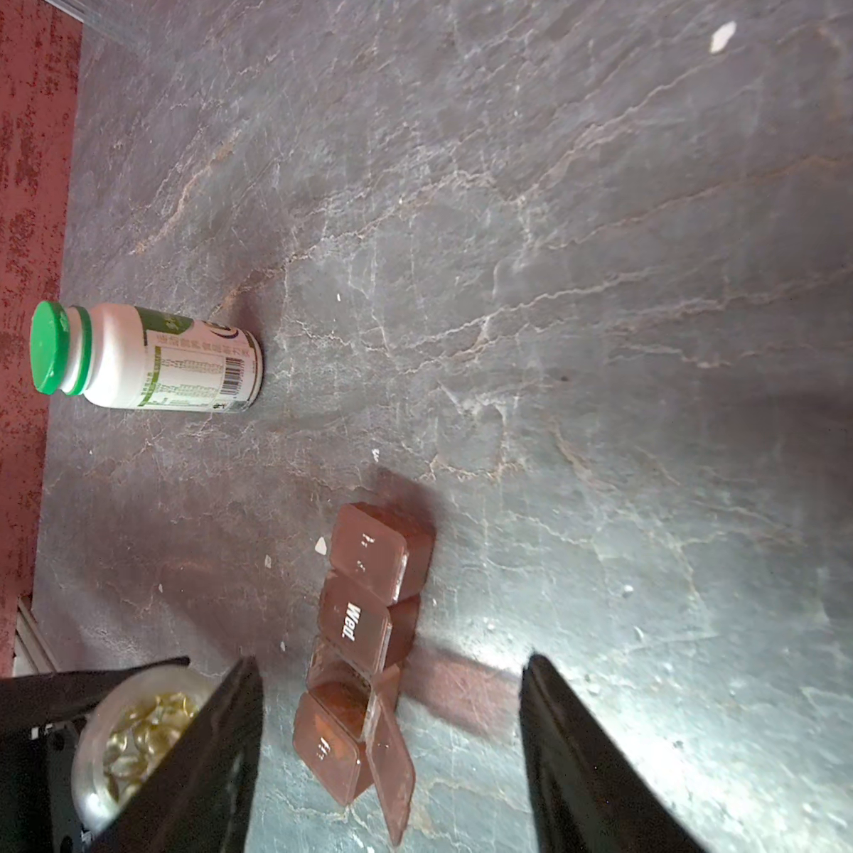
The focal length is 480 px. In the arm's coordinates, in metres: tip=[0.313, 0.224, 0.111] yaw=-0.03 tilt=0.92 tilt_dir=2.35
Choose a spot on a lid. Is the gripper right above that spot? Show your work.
Lid: pixel (48, 342)
Where the gripper would land: (573, 595)
Gap right in the image ≈ -0.188 m
Gap up in the image ≈ 0.096 m
Image right, in the arm's axes = (cos(yaw), sin(yaw)) = (cos(-0.03), sin(-0.03)) = (1.000, -0.030)
Image up, in the arm's axes = (-sin(yaw), cos(yaw)) = (0.030, 1.000)
Move = gap right × image right + gap up × image up = -0.188 × (1.000, -0.030) + 0.096 × (0.030, 1.000) = (-0.185, 0.102) m
Target = tip + move = (0.313, 0.224) + (-0.185, 0.102) = (0.128, 0.326) m
Distance to move = √((-0.185)² + 0.102²) = 0.211 m
Lined up (within 0.02 m)? 0.211 ≥ 0.02, so no
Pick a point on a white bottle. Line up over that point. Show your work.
White bottle: pixel (129, 357)
Where the gripper would land: (573, 595)
Gap right in the image ≈ -0.176 m
Gap up in the image ≈ 0.093 m
Image right, in the arm's axes = (cos(yaw), sin(yaw)) = (cos(-0.03), sin(-0.03)) = (1.000, -0.030)
Image up, in the arm's axes = (-sin(yaw), cos(yaw)) = (0.030, 1.000)
Move = gap right × image right + gap up × image up = -0.176 × (1.000, -0.030) + 0.093 × (0.030, 1.000) = (-0.173, 0.098) m
Target = tip + move = (0.313, 0.224) + (-0.173, 0.098) = (0.140, 0.322) m
Distance to move = √((-0.173)² + 0.098²) = 0.199 m
Already lined up (within 0.02 m)? 0.199 ≥ 0.02, so no
